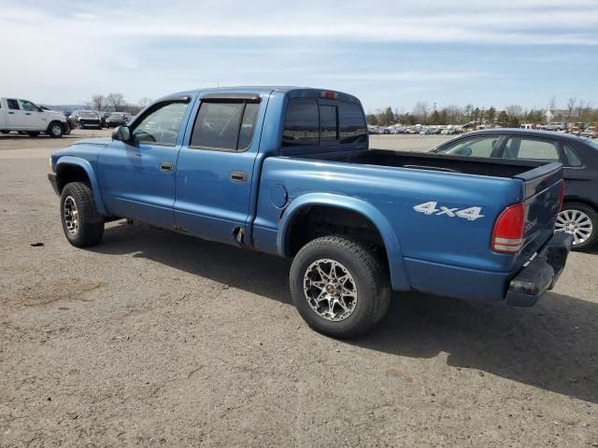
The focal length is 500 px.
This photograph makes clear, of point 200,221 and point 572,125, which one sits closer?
point 200,221

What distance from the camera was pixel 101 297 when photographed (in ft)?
14.5

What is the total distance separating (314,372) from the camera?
3.32 meters

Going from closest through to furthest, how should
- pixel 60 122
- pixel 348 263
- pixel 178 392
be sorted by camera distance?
pixel 178 392 < pixel 348 263 < pixel 60 122

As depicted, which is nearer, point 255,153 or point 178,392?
point 178,392

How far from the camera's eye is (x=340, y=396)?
306cm

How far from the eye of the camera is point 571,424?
2826 millimetres

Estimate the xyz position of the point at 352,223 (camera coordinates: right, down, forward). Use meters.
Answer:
(0.42, 0.00, 3.84)

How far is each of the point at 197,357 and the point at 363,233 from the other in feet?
5.14

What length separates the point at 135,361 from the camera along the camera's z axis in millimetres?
3365

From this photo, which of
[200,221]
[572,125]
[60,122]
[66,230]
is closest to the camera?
[200,221]

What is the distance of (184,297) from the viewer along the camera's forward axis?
4.51 m

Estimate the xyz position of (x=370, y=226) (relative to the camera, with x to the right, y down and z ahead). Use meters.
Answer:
(0.53, 0.02, 3.69)

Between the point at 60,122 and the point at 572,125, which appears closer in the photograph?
the point at 60,122

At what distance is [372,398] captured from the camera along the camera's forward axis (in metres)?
3.05

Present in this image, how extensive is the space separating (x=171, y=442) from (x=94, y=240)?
3811mm

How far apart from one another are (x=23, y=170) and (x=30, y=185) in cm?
288

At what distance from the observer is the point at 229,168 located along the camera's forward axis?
4238 mm

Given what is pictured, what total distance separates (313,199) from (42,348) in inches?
86.6

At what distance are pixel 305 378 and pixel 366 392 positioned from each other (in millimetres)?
411

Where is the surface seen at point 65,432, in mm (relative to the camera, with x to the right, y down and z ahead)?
(-1240, 1111, 2637)

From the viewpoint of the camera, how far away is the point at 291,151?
4.32 meters

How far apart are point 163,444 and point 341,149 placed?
11.0 ft
